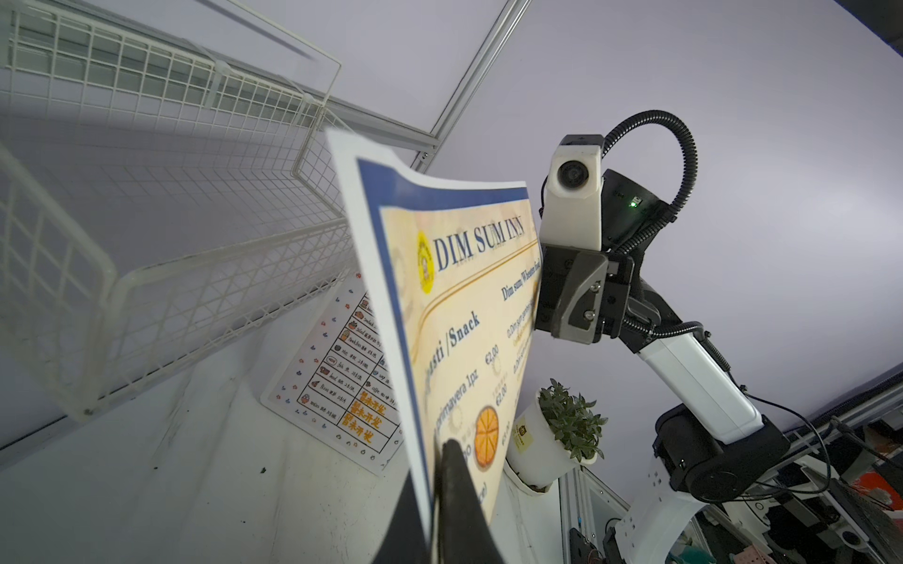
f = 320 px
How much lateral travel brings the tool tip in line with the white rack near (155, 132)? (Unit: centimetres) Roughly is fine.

21 cm to the left.

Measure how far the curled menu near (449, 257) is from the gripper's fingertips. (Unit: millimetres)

Looks like 57 mm.

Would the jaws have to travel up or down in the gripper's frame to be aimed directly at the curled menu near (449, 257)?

Move up.

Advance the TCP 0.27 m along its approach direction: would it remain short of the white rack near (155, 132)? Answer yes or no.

no

